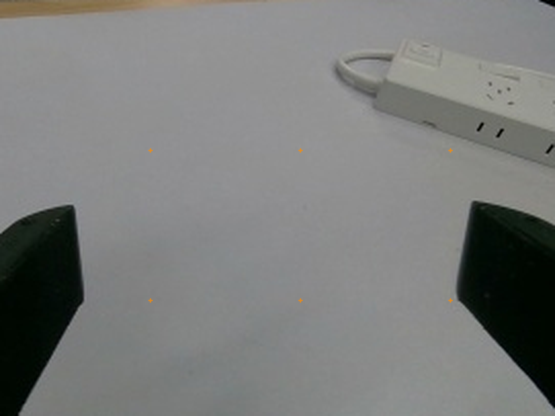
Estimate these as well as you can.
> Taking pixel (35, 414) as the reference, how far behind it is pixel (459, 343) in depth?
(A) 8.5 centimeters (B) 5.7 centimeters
(B) 5.7 centimeters
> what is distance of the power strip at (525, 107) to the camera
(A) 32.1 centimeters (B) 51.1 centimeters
(A) 32.1 centimeters
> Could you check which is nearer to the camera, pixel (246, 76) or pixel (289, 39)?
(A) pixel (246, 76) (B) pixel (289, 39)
(A) pixel (246, 76)
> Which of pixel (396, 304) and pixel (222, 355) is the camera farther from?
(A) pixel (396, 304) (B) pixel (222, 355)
(A) pixel (396, 304)
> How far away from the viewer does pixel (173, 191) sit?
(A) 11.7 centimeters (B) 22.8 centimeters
(B) 22.8 centimeters
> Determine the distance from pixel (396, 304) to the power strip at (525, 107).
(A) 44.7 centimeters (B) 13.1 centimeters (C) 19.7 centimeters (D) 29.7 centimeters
(C) 19.7 centimeters
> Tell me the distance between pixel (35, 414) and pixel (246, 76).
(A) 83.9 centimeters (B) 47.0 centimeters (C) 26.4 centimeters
(C) 26.4 centimeters
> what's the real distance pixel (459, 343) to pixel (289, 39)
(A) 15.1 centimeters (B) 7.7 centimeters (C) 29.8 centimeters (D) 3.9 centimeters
(C) 29.8 centimeters
